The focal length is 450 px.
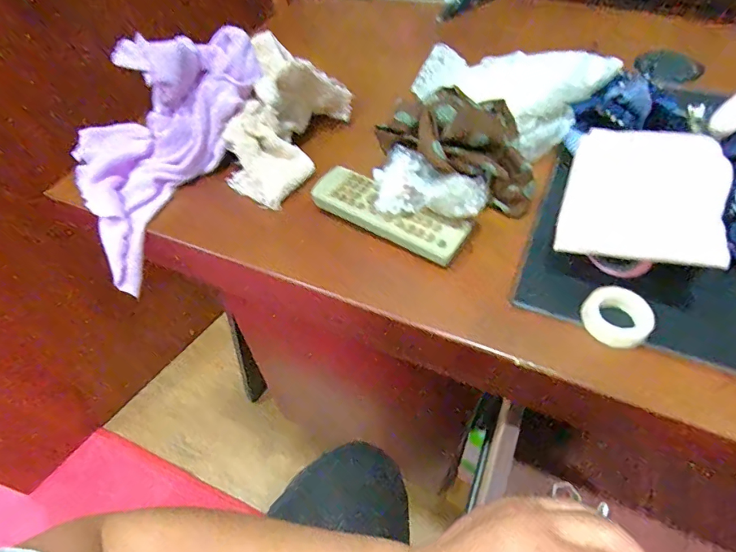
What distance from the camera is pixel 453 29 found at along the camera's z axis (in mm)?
567

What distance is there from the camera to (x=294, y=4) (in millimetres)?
665

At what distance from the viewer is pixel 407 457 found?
0.825 m

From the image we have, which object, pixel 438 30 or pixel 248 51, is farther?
pixel 438 30

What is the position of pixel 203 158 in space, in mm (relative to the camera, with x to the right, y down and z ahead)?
(-144, -103, 386)

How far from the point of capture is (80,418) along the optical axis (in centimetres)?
94.5

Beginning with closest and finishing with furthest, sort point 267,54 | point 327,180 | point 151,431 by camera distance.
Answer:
point 327,180
point 267,54
point 151,431

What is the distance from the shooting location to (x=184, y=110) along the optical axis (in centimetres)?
37.0

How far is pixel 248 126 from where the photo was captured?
1.210 ft

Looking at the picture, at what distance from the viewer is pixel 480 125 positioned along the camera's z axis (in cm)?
31.5

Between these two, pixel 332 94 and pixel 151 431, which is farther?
pixel 151 431

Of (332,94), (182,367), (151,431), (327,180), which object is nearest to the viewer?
(327,180)

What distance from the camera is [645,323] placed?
0.885 ft

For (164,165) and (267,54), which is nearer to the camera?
(164,165)

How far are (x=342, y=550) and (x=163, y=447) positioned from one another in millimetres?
893

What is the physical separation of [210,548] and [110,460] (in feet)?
2.933

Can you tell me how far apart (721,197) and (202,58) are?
38.6 cm

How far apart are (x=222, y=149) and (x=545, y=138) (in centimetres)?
27.7

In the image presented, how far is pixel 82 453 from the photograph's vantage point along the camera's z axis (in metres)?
1.014

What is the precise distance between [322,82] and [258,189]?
0.364 ft

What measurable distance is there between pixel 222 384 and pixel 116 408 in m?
0.281

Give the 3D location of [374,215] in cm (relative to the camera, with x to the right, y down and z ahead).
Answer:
(0.4, -4.4, 32.6)

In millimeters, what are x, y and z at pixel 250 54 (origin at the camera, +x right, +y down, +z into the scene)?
(-103, -193, 387)
